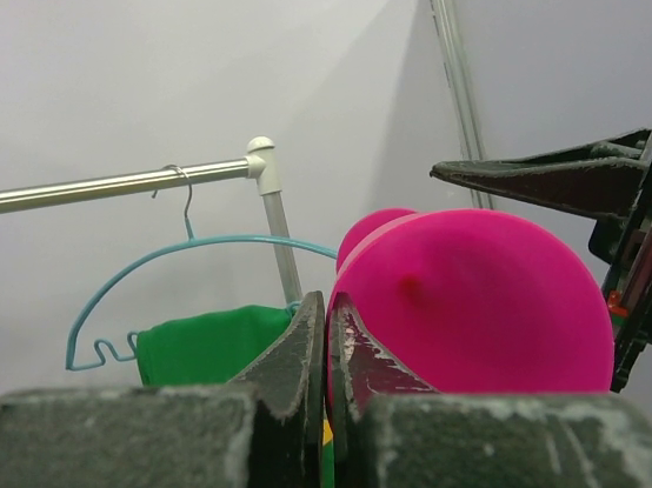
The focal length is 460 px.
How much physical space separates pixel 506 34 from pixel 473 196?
30.5 centimetres

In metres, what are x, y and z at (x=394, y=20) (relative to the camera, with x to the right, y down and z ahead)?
(0.128, -0.417, 0.848)

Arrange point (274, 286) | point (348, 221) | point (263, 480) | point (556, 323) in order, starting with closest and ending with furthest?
point (263, 480) → point (556, 323) → point (274, 286) → point (348, 221)

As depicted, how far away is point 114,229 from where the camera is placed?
628mm

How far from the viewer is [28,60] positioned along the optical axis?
58.7 centimetres

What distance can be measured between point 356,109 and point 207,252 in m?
0.357

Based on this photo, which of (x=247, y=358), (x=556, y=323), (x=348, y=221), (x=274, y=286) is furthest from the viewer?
(x=348, y=221)

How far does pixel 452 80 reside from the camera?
2.947ft

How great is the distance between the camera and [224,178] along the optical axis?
49.2 cm

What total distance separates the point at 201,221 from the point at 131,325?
173 mm

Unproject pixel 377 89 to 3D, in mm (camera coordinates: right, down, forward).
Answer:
(92, -278, 825)

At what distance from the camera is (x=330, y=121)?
78.0cm

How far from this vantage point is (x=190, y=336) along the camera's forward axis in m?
0.465

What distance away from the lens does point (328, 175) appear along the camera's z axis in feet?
2.545

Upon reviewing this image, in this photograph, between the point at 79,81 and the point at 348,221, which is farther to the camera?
the point at 348,221

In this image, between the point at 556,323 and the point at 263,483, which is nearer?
the point at 263,483

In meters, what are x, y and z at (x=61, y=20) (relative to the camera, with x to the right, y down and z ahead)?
(-0.347, -0.294, 0.604)

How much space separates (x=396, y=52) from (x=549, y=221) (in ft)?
1.377

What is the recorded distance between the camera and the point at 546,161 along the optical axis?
20.4 centimetres

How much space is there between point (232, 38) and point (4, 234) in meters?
0.420

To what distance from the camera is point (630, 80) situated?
644 millimetres

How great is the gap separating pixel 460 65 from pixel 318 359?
91.5 cm

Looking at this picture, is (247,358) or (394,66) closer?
(247,358)
